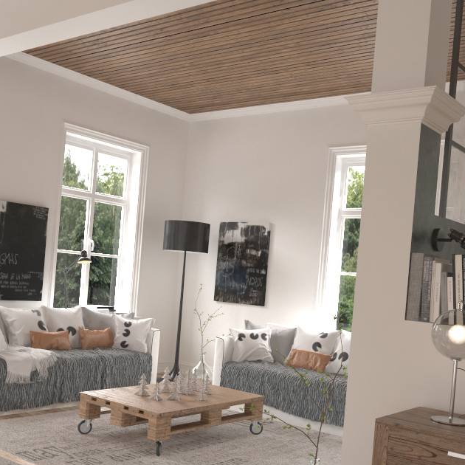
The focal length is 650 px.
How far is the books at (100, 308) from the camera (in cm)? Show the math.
Endpoints: (82, 306), (114, 308)
Actual size ≈ 34.8 cm
Size in pixels = sqrt((114 - 82)^2 + (308 - 306)^2) = 32 px
Depth = focal length * actual size / size in pixels = 650 * 34.8 / 32 = 706.9 cm
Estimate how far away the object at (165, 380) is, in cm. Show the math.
Endpoints: (165, 367), (169, 393)
Actual size ≈ 19.2 cm
Size in pixels = sqrt((169 - 165)^2 + (393 - 367)^2) = 26 px
Depth = focal length * actual size / size in pixels = 650 * 19.2 / 26 = 480.0 cm
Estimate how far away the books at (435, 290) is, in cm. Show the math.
Endpoints: (436, 258), (432, 322)
Actual size ≈ 26.2 cm
Size in pixels = sqrt((436 - 432)^2 + (322 - 258)^2) = 64 px
Depth = focal length * actual size / size in pixels = 650 * 26.2 / 64 = 266.1 cm
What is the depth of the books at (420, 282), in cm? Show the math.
Endpoints: (422, 253), (416, 320)
Actual size ≈ 27.9 cm
Size in pixels = sqrt((422 - 416)^2 + (320 - 253)^2) = 67 px
Depth = focal length * actual size / size in pixels = 650 * 27.9 / 67 = 270.7 cm
